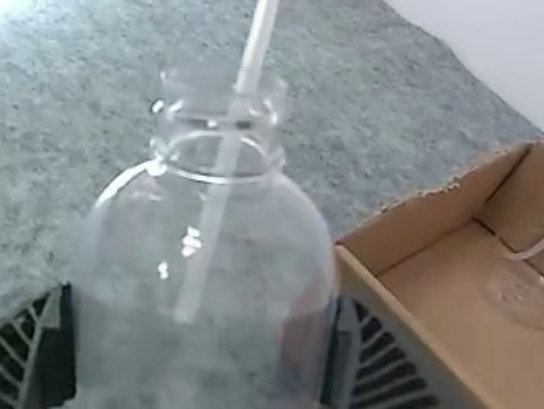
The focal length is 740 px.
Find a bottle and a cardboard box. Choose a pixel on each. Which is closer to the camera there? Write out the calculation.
Bottle: at (195, 406), depth ~ 11.8 cm
Cardboard box: at (427, 292), depth ~ 30.3 cm
Depths: 11.8 < 30.3
Closer to the camera: bottle
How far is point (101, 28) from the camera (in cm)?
35.9
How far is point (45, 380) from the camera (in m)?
0.11
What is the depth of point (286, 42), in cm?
40.3
